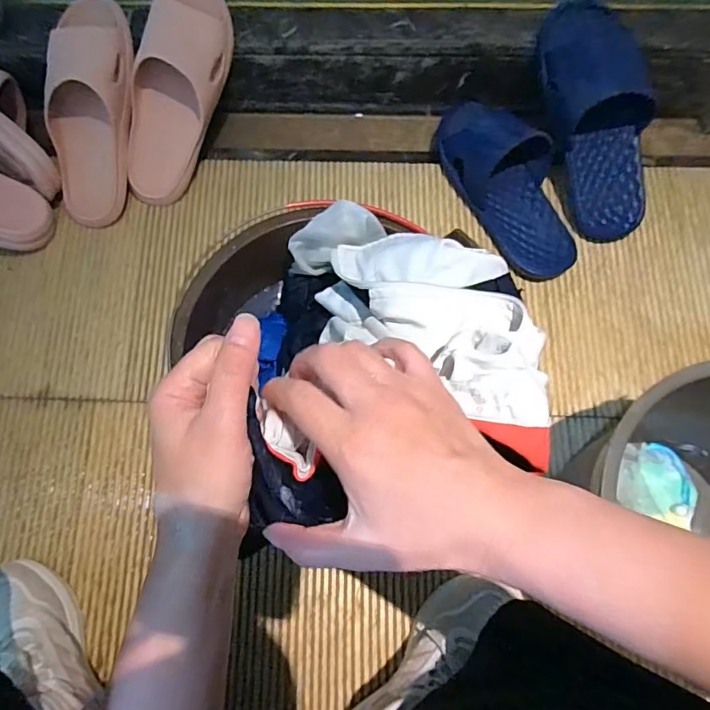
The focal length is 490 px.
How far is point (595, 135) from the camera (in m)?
0.547
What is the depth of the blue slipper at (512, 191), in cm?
62.0
